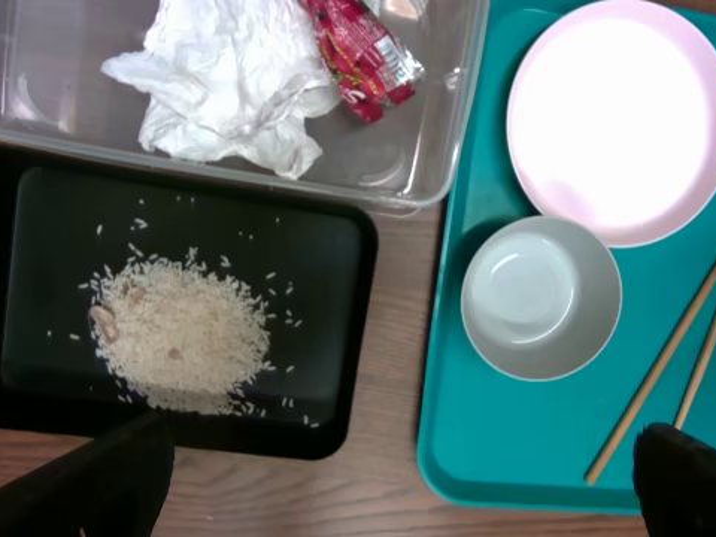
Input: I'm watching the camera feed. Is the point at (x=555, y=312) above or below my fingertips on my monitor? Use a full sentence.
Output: In the shot, the point at (x=555, y=312) is above the fingertips.
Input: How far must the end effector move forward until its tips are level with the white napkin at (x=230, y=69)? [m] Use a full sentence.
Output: Along the tool axis, the white napkin at (x=230, y=69) sits beyond the tool tip by 0.286 meters.
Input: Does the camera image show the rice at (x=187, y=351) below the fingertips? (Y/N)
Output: N.
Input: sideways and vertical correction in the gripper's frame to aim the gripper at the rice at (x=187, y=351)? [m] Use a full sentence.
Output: The sideways and vertical offset from the gripper's axis to the rice at (x=187, y=351) is 0.168 meters to the left and 0.146 meters down.
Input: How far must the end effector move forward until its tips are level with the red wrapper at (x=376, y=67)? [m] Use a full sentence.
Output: Along the tool axis, the red wrapper at (x=376, y=67) sits beyond the tool tip by 0.298 meters.
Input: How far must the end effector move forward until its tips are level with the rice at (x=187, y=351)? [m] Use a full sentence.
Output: Along the tool axis, the rice at (x=187, y=351) sits beyond the tool tip by 0.233 meters.
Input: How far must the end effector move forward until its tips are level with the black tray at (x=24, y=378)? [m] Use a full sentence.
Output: Along the tool axis, the black tray at (x=24, y=378) sits beyond the tool tip by 0.215 meters.
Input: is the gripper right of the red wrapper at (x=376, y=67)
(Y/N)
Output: Y
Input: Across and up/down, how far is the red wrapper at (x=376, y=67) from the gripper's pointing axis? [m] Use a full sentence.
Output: The sideways and vertical offset from the gripper's axis to the red wrapper at (x=376, y=67) is 0.021 meters to the left and 0.050 meters up.
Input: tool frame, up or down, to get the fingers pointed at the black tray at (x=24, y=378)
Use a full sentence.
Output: To aim directly at the black tray at (x=24, y=378), the end effector must shift, in its own frame, down.
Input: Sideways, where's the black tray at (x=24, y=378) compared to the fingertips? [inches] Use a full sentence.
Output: The TCP must translate sideways to align with the black tray at (x=24, y=378), by 11.3 inches to the left.
